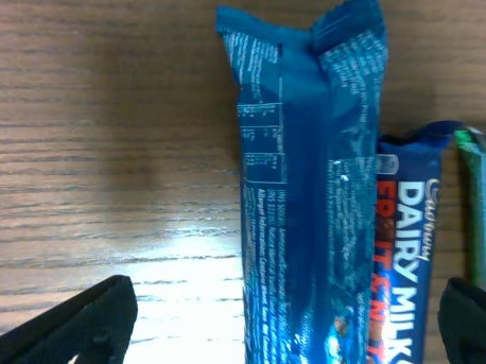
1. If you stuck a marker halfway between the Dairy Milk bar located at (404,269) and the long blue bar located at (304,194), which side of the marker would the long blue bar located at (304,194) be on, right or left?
left
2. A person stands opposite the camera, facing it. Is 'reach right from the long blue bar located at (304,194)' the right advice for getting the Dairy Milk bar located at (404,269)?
no
